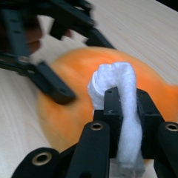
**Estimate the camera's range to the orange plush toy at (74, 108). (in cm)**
11.3

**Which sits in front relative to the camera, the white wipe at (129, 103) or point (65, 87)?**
white wipe at (129, 103)

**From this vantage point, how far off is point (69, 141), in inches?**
4.3

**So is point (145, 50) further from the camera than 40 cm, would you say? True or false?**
False.

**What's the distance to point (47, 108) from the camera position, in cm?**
11.9

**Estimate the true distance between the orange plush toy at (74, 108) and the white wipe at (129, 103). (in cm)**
4.4

